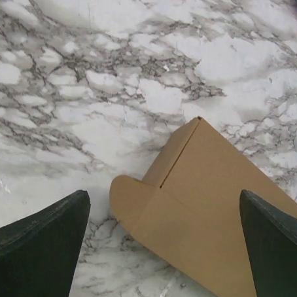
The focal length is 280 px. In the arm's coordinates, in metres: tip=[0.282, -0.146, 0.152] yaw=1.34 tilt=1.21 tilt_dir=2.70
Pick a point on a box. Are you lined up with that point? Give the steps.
Box: at (212, 216)
Going straight down, the gripper lands at: (110, 212)
Error right in the picture: about 0.098 m
Error up in the picture: about -0.001 m
Picture right, in the arm's axes = (cos(yaw), sin(yaw)) = (cos(1.34), sin(1.34)) = (0.229, 0.973)
Picture up, in the arm's axes = (-sin(yaw), cos(yaw)) = (-0.973, 0.229)
Move = error right * picture right + error up * picture up = 0.098 * (0.229, 0.973) + (-0.001) * (-0.973, 0.229) = (0.023, 0.095) m
New position = tip + move = (0.282, -0.146) + (0.023, 0.095) = (0.305, -0.051) m
Distance to move = sqrt(0.023^2 + 0.095^2) = 0.098 m
Lined up (within 0.02 m)? 0.098 >= 0.02, so no
